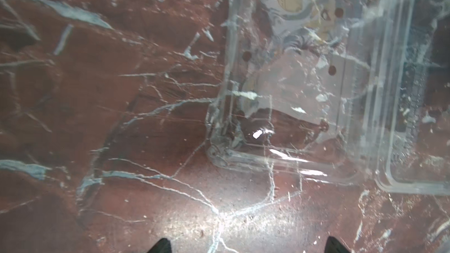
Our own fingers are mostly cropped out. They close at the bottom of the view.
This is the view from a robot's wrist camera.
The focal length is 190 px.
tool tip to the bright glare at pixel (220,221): 8 centimeters
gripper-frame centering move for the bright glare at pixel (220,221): 2 centimeters to the left and 5 centimeters down
